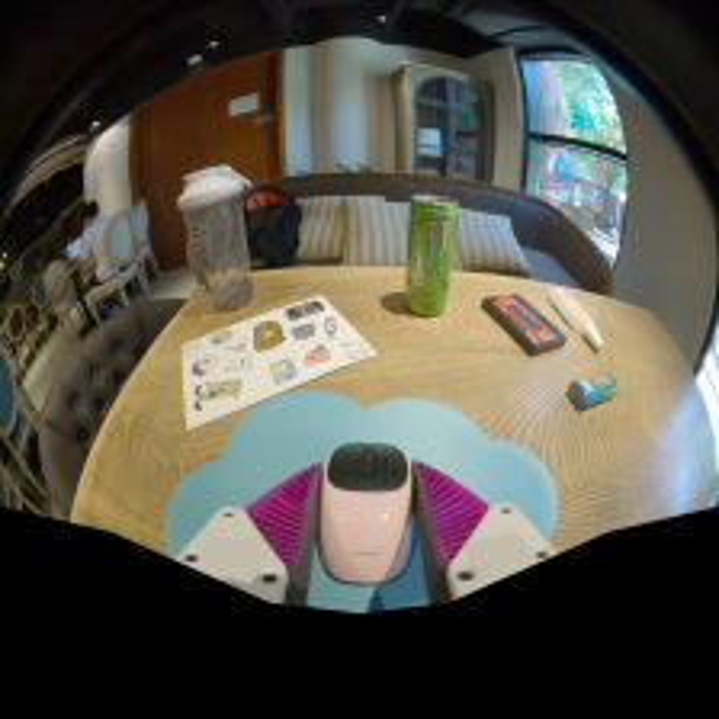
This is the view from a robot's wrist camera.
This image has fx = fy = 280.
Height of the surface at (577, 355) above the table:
0.0 centimetres
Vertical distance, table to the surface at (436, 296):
3.0 centimetres
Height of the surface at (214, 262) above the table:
8.2 centimetres
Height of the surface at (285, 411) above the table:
0.0 centimetres
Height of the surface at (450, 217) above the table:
13.4 centimetres
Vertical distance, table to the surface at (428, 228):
11.8 centimetres
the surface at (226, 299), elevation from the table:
2.1 centimetres
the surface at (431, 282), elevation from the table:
5.0 centimetres
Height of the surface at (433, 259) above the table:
8.1 centimetres
